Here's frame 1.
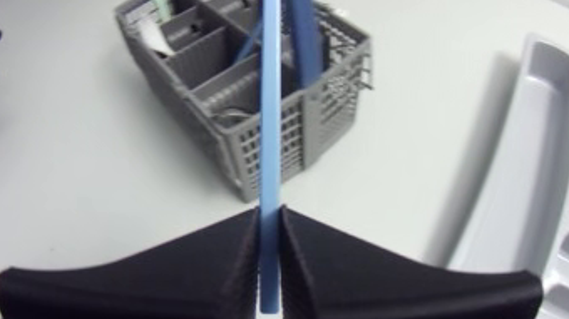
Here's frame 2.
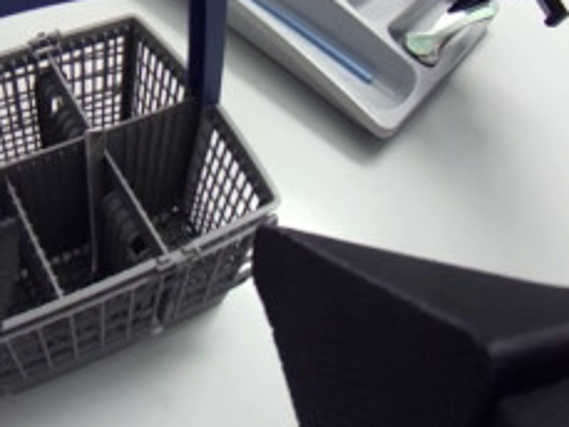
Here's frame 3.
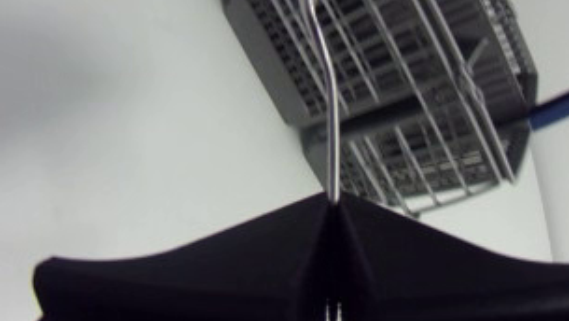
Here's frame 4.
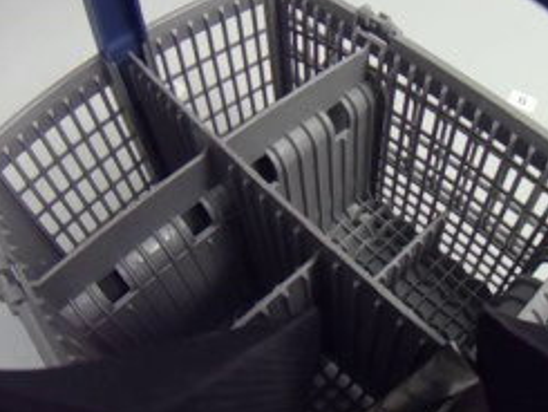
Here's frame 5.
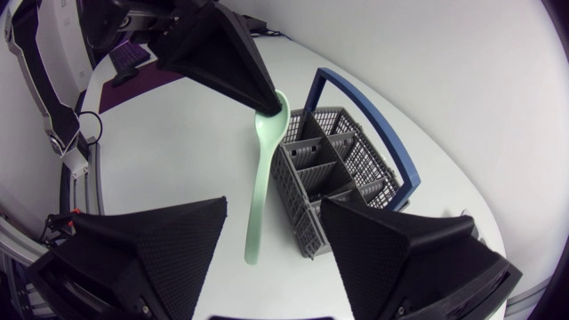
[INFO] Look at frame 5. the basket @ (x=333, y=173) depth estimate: 30 cm
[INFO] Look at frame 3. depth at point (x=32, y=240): 15 cm
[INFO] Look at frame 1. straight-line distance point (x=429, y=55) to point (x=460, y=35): 8 cm
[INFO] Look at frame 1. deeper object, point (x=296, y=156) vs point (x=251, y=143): point (x=296, y=156)
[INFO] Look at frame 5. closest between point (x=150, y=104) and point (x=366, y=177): point (x=366, y=177)
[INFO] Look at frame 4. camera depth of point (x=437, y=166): 19 cm
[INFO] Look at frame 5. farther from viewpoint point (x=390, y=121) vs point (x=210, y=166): point (x=390, y=121)
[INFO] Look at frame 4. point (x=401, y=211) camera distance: 22 cm
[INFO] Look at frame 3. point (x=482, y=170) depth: 19 cm
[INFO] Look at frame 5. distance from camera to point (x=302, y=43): 87 cm
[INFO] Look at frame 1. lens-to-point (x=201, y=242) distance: 7 cm
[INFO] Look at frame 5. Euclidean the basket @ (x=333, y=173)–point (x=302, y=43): 79 cm
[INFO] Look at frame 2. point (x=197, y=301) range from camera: 31 cm
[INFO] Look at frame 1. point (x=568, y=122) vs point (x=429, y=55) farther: point (x=429, y=55)
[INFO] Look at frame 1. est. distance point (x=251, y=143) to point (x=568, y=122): 36 cm
